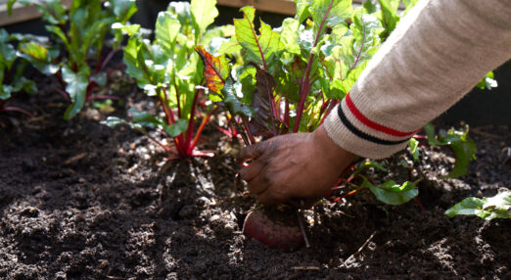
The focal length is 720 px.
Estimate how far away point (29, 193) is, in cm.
86.5
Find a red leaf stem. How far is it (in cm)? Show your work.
Position in the image: (192, 120)
Endpoints: (187, 152), (198, 89)
Apparent size = √((198 − 187)² + (152 − 89)²) = 64 px
Actual size ≈ 8.0 cm
Depth = focal length × actual size / apparent size = 720 × 8.0 / 64 = 90.0 cm
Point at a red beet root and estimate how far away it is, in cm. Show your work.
Position in the image: (274, 227)
Endpoints: (245, 219), (302, 236)
Apparent size = √((302 − 245)² + (236 − 219)²) = 59 px
Actual size ≈ 6.5 cm
Depth = focal length × actual size / apparent size = 720 × 6.5 / 59 = 79.3 cm
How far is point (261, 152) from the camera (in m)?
0.749
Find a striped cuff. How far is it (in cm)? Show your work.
Position in the image: (363, 132)
Endpoints: (327, 117), (402, 149)
Apparent size = √((402 − 327)² + (149 − 117)²) = 82 px
Actual size ≈ 7.4 cm
Depth = focal length × actual size / apparent size = 720 × 7.4 / 82 = 65.0 cm
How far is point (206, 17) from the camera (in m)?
0.845
